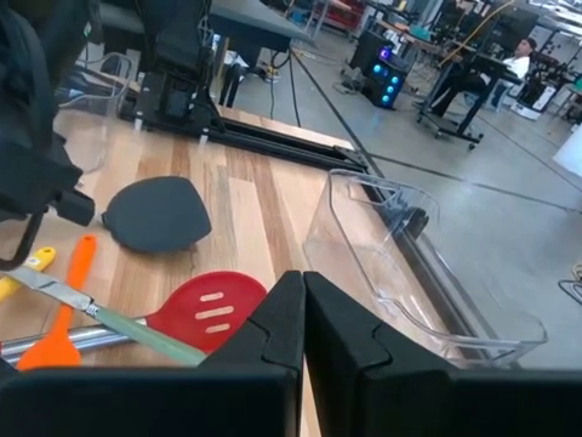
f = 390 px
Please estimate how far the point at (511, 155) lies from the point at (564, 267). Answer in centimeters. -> I get 250.8 cm.
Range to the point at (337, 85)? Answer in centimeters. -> It's roughly 480.3 cm from the lens.
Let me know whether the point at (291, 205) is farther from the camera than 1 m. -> no
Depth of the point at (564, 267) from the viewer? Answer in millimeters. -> About 3007 mm from the camera.
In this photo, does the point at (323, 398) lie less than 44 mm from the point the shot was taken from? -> no
